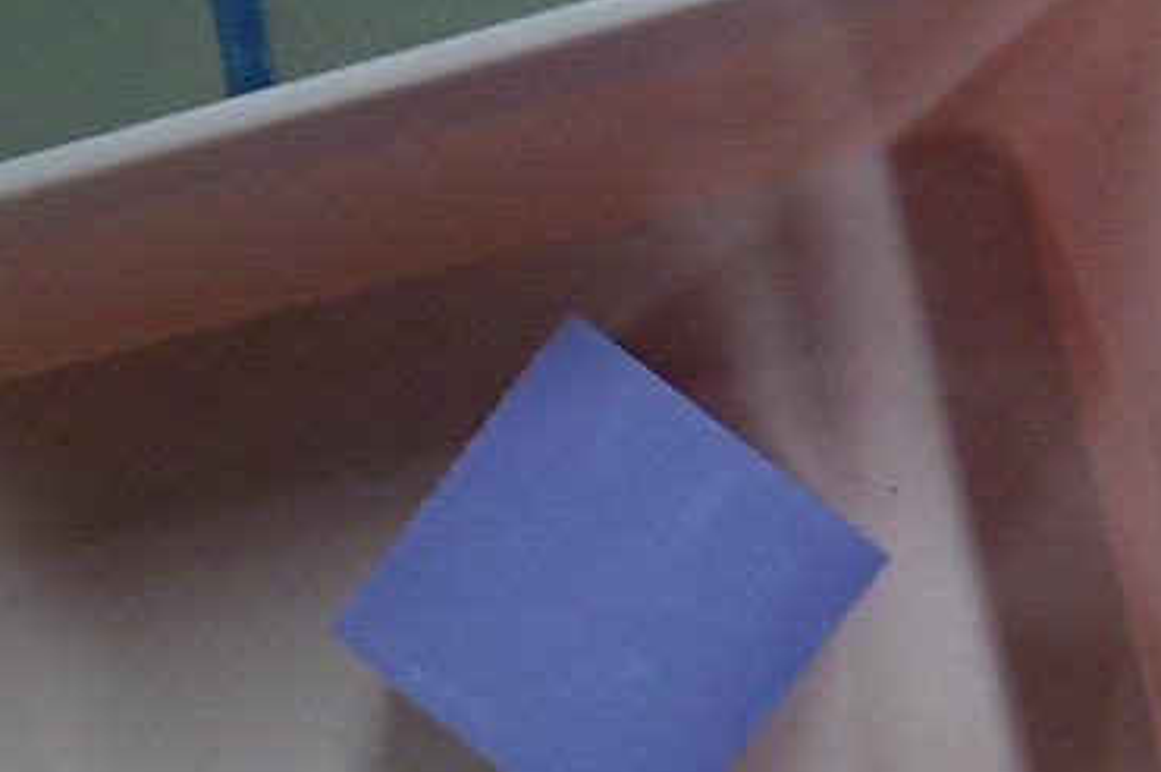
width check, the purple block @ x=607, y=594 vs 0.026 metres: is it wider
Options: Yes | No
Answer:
Yes
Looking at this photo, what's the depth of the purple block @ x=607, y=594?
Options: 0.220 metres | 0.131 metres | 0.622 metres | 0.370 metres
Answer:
0.220 metres
